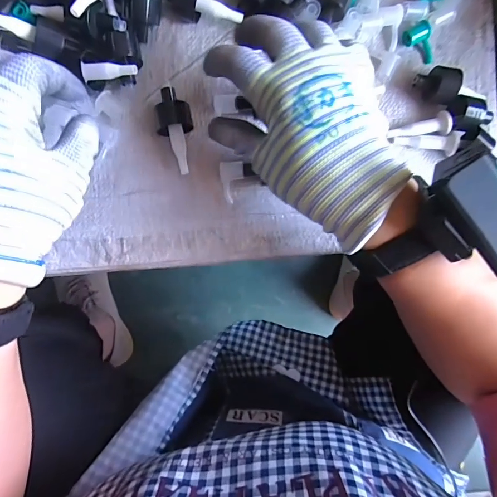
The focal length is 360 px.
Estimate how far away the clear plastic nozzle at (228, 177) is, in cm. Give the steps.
Edge pixels: (229, 161), (232, 204)
Physical span ≈ 3.7 cm
Apparent span = √((232 − 229)² + (204 − 161)²) = 43 px
Distance from the camera = focal length × physical span ÷ apparent span = 360 × 3.7 ÷ 43 = 31.0 cm
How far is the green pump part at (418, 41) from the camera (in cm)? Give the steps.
Edge pixels: (425, 19), (426, 64)
Physical span ≈ 4.2 cm
Apparent span = √((426 − 425)² + (64 − 19)²) = 45 px
Distance from the camera = focal length × physical span ÷ apparent span = 360 × 4.2 ÷ 45 = 33.6 cm
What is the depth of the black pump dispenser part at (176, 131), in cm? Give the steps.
Edge pixels: (174, 88), (180, 172)
Physical span ≈ 7.2 cm
Apparent span = √((180 − 174)² + (172 − 88)²) = 84 px
Distance from the camera = focal length × physical span ÷ apparent span = 360 × 7.2 ÷ 84 = 30.9 cm
